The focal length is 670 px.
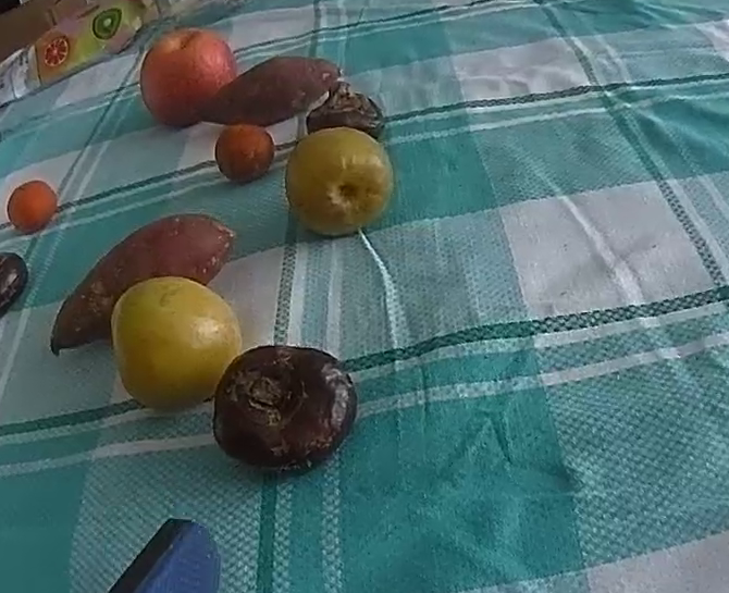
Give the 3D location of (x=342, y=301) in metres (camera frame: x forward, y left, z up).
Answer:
(0.279, 0.009, -0.002)

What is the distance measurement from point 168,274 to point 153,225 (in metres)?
0.03

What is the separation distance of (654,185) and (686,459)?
0.15 metres

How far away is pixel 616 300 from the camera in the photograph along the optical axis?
245 millimetres

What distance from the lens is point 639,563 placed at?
17.1cm

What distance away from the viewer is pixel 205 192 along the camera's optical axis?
371mm

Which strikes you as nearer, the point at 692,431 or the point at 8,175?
the point at 692,431

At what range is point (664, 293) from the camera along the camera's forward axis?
24.2cm

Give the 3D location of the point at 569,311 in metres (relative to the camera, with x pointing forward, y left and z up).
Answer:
(0.245, -0.077, -0.006)

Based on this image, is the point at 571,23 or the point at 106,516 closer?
the point at 106,516

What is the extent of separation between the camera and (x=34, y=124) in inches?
21.42

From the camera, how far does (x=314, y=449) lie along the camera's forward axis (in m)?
0.21

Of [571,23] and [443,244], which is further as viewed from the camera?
[571,23]

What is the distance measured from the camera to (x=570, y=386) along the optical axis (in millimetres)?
222

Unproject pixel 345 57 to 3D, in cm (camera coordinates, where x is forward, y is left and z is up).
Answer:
(46.4, 1.8, 17.2)

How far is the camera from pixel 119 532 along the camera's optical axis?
222 mm

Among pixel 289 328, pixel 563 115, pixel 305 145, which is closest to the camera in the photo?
pixel 289 328

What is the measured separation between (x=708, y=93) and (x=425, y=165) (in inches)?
6.80

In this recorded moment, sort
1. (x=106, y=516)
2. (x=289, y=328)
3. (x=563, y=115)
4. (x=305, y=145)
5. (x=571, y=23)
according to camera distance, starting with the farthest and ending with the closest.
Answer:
(x=571, y=23) → (x=563, y=115) → (x=305, y=145) → (x=289, y=328) → (x=106, y=516)

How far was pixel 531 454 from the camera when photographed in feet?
0.68

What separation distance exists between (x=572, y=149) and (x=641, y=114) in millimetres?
52

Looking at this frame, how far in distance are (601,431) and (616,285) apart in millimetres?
69

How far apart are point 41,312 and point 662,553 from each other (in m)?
0.31
